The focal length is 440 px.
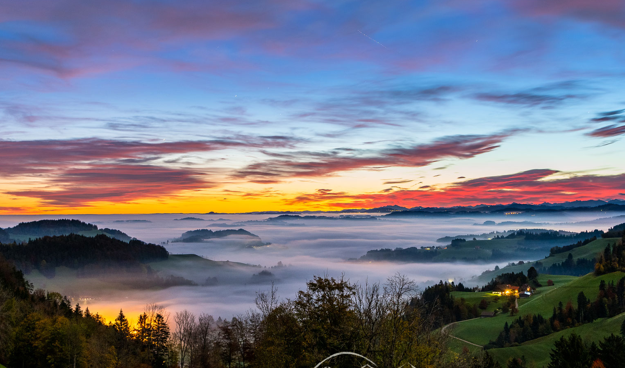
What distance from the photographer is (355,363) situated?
75.0ft

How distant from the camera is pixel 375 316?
28.0 m

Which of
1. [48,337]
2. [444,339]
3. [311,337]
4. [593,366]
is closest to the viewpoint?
[311,337]

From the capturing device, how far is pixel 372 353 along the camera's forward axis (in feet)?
77.0

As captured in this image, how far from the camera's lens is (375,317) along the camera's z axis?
27.8 m

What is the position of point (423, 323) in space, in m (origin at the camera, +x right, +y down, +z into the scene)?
(8.70, 11.00, 33.43)

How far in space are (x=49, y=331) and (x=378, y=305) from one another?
5810 centimetres

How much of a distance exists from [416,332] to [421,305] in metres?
10.0

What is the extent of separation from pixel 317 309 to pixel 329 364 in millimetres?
2927

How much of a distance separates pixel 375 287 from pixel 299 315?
7.84m

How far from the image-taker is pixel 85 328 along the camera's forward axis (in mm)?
73691

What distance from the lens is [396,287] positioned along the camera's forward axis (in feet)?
105

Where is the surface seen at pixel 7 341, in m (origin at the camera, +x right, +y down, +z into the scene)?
(-40.38, 21.34, 62.21)

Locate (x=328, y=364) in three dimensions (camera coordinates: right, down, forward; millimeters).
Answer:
(879, 9503, 22835)

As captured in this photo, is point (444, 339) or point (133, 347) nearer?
point (444, 339)

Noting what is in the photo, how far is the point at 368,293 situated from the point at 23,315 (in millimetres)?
64422

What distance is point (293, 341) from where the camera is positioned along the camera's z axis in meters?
23.8

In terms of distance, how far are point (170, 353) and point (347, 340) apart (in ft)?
204

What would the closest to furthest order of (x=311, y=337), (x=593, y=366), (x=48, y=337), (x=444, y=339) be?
1. (x=311, y=337)
2. (x=444, y=339)
3. (x=593, y=366)
4. (x=48, y=337)

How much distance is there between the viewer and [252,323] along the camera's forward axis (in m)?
55.4

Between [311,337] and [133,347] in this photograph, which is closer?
[311,337]

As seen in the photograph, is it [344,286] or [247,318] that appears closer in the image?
[344,286]

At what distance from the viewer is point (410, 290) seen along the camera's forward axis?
3085 centimetres
